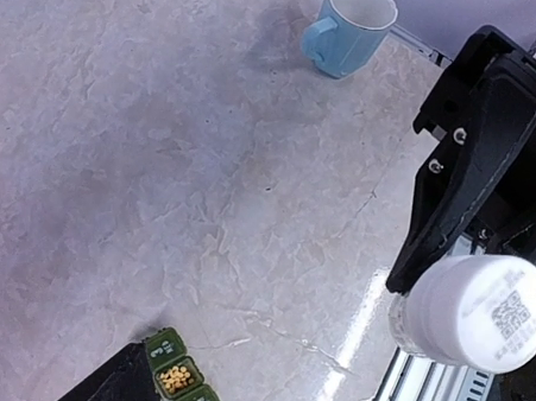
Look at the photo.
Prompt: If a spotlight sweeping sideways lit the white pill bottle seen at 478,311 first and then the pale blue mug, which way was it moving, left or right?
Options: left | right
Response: left

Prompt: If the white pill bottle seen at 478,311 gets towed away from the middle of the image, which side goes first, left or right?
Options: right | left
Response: right

